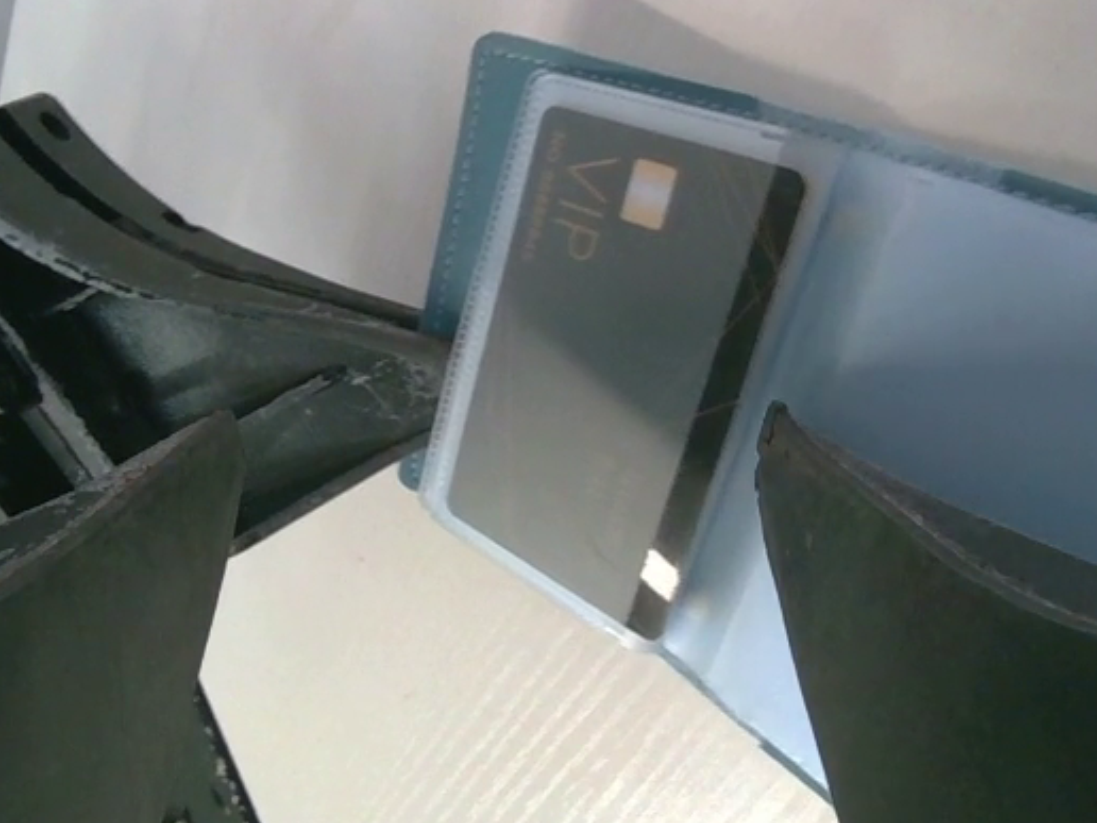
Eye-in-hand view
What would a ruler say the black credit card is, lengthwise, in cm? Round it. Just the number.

9

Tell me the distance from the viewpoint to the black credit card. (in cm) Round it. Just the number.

16

